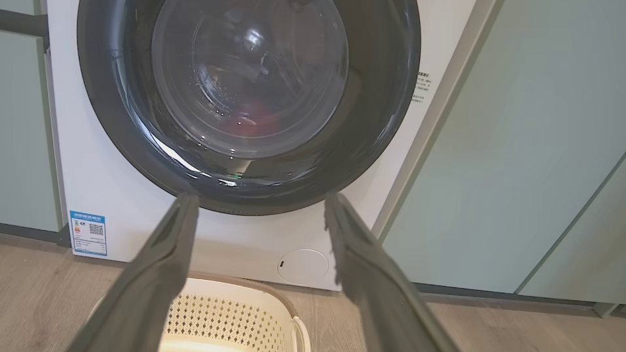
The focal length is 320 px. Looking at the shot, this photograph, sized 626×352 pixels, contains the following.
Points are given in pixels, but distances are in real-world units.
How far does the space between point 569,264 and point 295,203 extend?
28.77 inches

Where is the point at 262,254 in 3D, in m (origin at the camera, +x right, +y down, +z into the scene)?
(-0.108, 0.167, 0.683)

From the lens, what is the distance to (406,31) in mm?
456

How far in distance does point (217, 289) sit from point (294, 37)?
1.429 ft

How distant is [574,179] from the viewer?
0.70 meters

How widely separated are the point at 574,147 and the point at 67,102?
2.982 ft

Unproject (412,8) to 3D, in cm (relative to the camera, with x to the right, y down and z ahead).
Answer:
(13.3, -22.7, 44.3)

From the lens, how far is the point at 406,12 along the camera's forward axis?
44.4 cm

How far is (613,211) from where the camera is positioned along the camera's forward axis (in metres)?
0.77

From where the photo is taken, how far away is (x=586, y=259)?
0.85 m

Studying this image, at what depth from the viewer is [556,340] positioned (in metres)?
0.90

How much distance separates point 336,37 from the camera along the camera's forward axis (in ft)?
1.55

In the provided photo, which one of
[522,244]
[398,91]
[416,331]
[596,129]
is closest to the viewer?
[416,331]

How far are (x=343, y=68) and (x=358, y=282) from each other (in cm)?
45.3

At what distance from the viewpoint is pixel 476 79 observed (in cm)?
54.6

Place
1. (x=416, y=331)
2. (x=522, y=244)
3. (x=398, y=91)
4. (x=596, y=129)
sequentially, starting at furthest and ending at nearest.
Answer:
(x=522, y=244)
(x=596, y=129)
(x=398, y=91)
(x=416, y=331)

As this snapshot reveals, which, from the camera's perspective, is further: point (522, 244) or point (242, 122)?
point (522, 244)

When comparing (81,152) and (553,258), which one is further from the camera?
(553,258)

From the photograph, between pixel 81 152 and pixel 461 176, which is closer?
pixel 81 152

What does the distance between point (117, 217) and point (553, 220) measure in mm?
917

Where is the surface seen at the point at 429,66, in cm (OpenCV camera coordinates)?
(17.7, -16.9, 51.5)

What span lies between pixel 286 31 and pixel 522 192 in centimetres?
56.5

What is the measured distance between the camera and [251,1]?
0.45 metres
